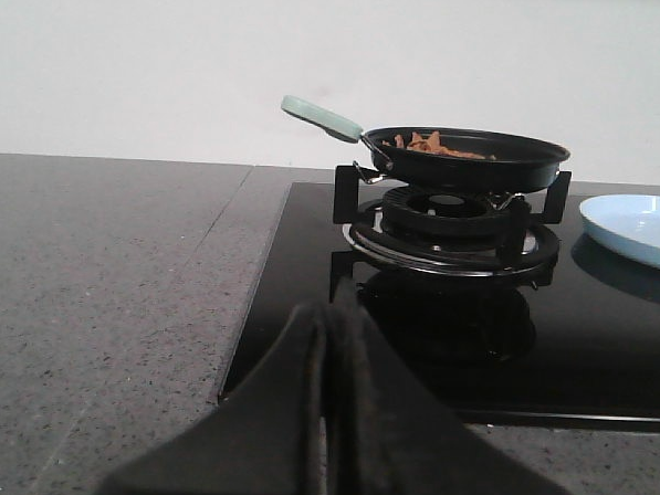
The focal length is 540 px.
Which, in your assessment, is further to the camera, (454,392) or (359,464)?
(454,392)

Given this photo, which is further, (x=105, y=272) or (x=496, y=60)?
(x=496, y=60)

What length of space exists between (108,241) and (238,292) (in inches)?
5.85

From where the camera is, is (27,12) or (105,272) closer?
(105,272)

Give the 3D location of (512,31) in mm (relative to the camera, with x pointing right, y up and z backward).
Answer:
(228, 271, -668)

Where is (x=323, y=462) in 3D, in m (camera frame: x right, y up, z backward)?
(-0.001, -0.046, -0.119)

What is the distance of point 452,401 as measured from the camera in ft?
0.869

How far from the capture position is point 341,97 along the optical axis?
70.2 cm

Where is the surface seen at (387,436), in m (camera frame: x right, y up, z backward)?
(0.007, -0.024, -0.070)

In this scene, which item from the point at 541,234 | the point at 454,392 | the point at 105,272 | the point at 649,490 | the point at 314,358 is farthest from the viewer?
the point at 541,234

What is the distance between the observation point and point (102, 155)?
73.2 centimetres

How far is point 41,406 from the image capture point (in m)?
0.258

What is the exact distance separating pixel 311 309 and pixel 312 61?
62.1 cm

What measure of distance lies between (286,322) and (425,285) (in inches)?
4.35

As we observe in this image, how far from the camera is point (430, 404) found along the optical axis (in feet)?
0.263

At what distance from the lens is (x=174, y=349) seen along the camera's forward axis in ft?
1.002

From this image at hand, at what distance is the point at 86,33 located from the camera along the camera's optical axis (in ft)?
2.202

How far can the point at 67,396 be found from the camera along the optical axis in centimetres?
26.5

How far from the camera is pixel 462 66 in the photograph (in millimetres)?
685

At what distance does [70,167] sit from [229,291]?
1.387ft

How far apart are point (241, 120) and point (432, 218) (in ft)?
1.240

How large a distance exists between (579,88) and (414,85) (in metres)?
0.214

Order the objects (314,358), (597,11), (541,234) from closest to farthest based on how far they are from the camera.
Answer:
(314,358)
(541,234)
(597,11)
